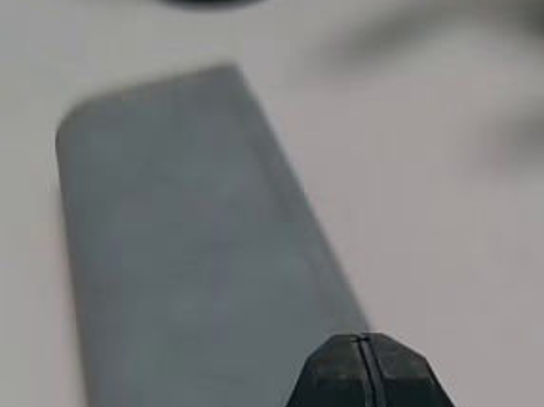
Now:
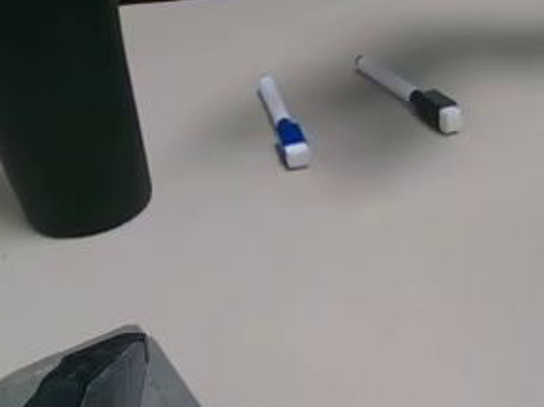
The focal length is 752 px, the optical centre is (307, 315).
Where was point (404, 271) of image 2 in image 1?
out of view
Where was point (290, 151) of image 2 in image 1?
out of view
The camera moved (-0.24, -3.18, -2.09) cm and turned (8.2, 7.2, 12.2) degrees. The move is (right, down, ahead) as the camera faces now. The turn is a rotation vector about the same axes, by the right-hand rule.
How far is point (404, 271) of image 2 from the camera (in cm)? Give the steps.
Same point in image 1: out of view, so can't triangulate
Estimated depth ≈ 28.7 cm
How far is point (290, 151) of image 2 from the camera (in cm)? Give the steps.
Same point in image 1: out of view, so can't triangulate
Estimated depth ≈ 35.7 cm
